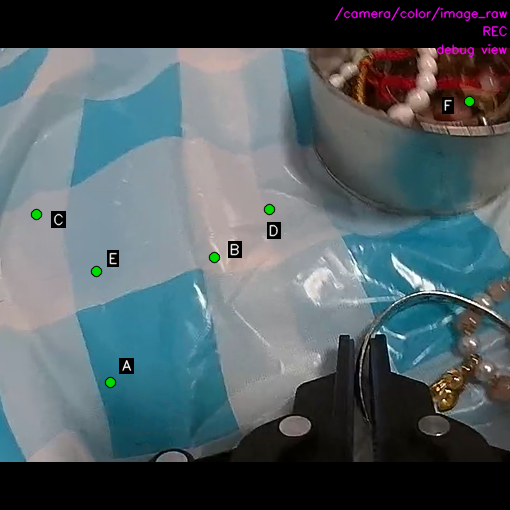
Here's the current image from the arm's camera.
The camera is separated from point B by 13.5 cm.
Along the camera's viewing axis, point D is 15.3 cm out.
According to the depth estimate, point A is 13.0 cm from the camera.
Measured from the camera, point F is 13.8 cm away.
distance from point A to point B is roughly 5.9 cm
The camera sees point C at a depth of 15.4 cm.
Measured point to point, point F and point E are 16.3 cm apart.
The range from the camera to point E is 14.0 cm.
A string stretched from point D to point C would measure 10.2 cm.
